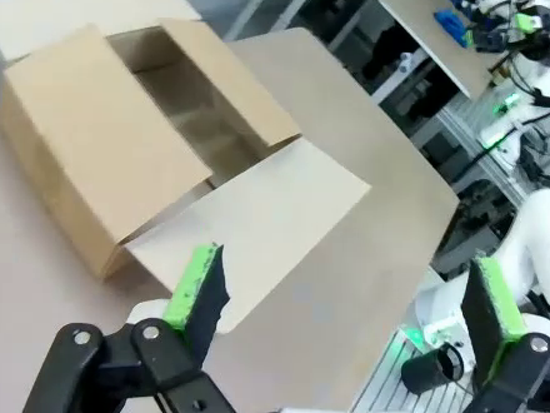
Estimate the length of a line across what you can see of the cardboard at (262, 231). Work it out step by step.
Real size ≈ 12.4 cm
Endpoints: (220, 189), (296, 265)
Size in pixels = sqrt((296 - 220)^2 + (265 - 189)^2) = 107 px
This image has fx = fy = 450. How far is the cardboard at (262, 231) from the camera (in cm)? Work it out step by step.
Distance from the camera = focal length * real size / size in pixels = 450 * 12.4 / 107 = 52.1 cm
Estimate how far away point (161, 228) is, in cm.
44.0
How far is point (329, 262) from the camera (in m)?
0.698
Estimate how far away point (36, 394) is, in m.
0.069
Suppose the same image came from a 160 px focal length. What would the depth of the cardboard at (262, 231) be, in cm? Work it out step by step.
Distance from the camera = focal length * real size / size in pixels = 160 * 12.4 / 107 = 18.5 cm
